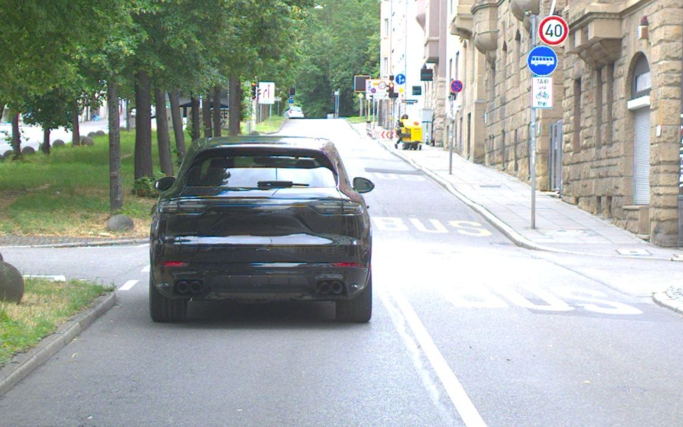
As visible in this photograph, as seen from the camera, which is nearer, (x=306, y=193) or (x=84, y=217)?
(x=306, y=193)

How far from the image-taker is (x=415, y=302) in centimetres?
2138

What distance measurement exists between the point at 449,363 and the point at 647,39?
85.8ft

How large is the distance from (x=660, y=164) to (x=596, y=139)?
27.8 ft

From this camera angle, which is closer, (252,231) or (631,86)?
(252,231)

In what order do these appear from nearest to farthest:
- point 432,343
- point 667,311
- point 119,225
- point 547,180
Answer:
point 432,343 → point 667,311 → point 119,225 → point 547,180

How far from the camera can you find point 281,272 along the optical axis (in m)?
17.0

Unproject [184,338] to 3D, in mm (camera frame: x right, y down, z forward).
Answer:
(-1299, 1028, 16922)

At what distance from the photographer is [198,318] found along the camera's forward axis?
58.2 ft

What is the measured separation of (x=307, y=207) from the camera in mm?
17065

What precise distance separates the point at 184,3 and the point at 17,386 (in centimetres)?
2318

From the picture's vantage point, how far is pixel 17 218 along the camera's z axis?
36.5 meters

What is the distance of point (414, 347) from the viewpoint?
1644 cm

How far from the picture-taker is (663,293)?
969 inches

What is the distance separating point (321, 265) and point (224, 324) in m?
1.49

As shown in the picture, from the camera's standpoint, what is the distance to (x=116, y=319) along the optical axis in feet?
61.0

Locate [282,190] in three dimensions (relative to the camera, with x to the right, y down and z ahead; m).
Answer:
(-0.50, -0.19, 17.16)

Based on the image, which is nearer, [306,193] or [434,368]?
[434,368]

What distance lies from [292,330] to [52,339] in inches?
105

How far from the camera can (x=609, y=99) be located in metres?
45.3

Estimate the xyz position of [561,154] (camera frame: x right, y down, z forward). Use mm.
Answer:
(5940, -1591, 55277)

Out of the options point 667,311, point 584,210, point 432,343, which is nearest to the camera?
point 432,343

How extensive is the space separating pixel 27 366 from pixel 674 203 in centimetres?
2432
